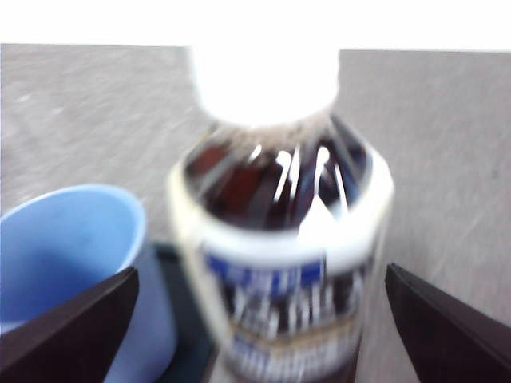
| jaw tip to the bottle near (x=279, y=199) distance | 5.1 centimetres. |
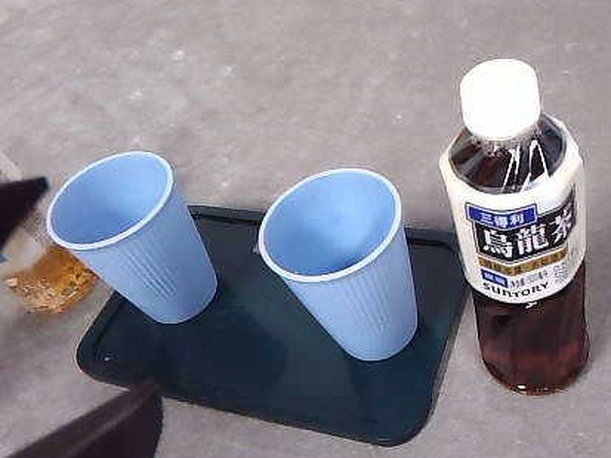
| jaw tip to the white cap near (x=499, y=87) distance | 17.2 centimetres. |
